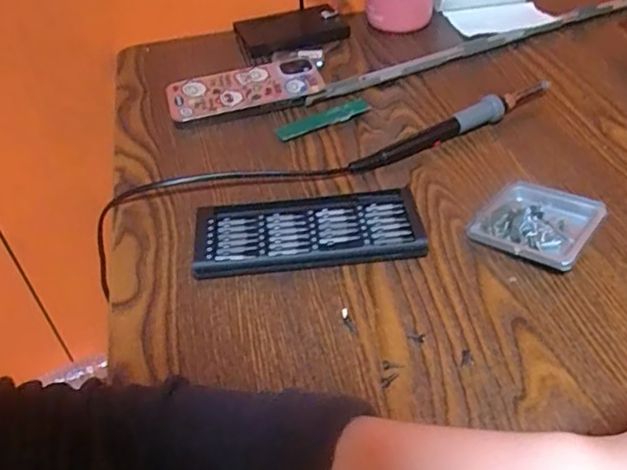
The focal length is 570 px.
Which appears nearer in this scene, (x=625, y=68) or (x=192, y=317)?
(x=192, y=317)

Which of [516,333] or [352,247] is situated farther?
[352,247]

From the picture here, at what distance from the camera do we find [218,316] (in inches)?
14.20

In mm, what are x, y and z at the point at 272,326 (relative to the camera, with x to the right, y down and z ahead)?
(-25, 56, 351)

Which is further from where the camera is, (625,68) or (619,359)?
(625,68)

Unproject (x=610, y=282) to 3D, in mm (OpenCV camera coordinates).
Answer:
(183, 29, 356)

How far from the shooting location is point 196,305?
14.46 inches

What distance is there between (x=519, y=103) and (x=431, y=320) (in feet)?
0.786

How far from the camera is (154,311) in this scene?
0.365 metres

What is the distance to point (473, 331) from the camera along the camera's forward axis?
0.337m

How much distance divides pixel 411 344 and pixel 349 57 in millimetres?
325

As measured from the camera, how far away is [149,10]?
55.2cm

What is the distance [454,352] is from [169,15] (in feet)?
1.482

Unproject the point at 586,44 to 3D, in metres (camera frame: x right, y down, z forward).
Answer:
(0.272, -0.190, 0.575)

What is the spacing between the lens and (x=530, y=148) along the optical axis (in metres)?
0.460

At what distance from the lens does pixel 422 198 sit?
0.417m

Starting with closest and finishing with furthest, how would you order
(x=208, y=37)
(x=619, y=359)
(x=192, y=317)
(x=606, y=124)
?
(x=619, y=359) < (x=192, y=317) < (x=606, y=124) < (x=208, y=37)

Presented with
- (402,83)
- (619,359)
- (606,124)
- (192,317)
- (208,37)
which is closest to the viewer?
(619,359)

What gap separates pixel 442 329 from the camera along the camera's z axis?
13.39 inches

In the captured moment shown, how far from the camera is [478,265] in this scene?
373mm

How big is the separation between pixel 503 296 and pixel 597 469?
0.173 metres

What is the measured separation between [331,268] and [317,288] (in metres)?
0.018

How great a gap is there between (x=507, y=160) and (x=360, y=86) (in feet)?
0.491
